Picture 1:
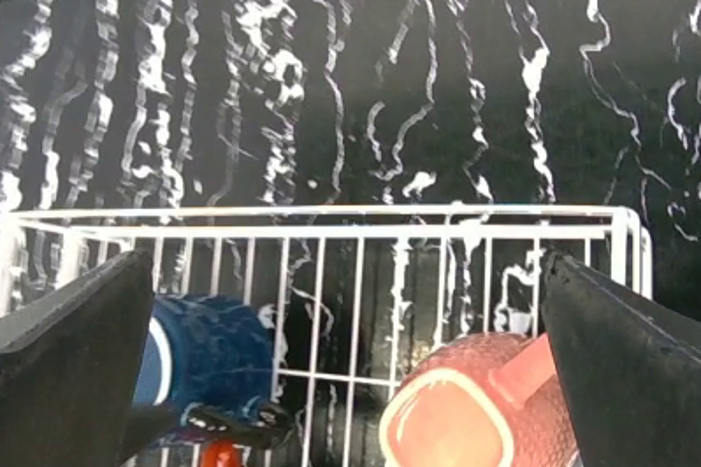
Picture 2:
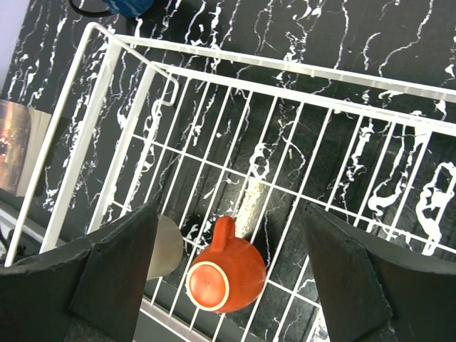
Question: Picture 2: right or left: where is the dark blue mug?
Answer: left

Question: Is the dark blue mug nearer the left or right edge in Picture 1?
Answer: left

